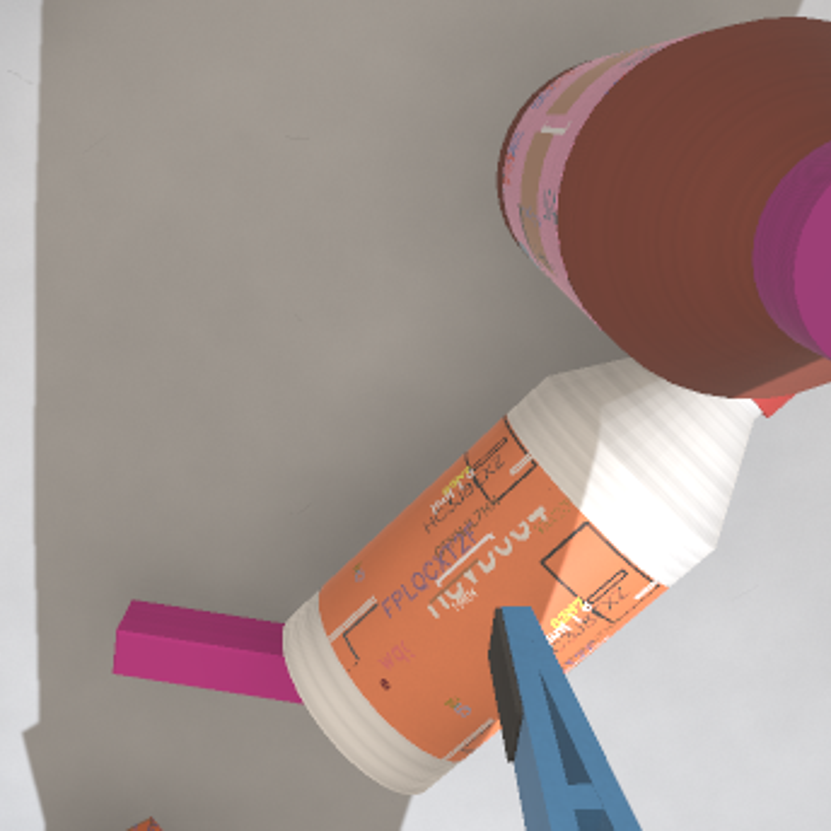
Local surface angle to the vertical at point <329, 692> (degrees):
54
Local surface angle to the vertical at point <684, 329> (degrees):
30
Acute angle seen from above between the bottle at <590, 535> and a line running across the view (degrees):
45
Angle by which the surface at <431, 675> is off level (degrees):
10
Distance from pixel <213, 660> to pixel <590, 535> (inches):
4.9
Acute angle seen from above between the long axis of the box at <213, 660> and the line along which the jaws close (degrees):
8
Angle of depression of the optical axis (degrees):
72
